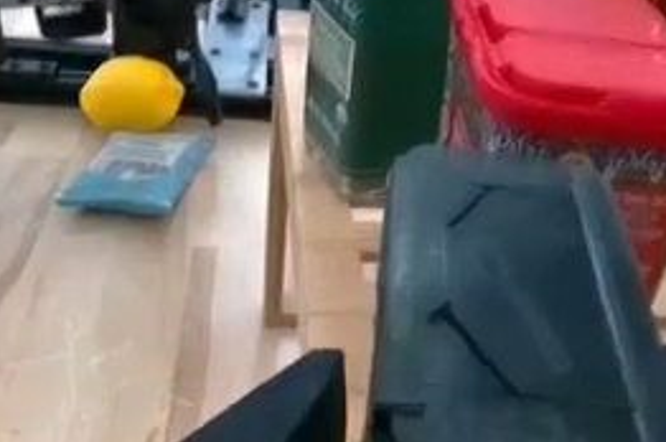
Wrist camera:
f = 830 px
real distance the blue packet seen at (135, 168) to the dark box-like jar seen at (530, 382): 0.48m
the lemon aperture needed: 0.07m
depth reading for the dark box-like jar: 0.08m
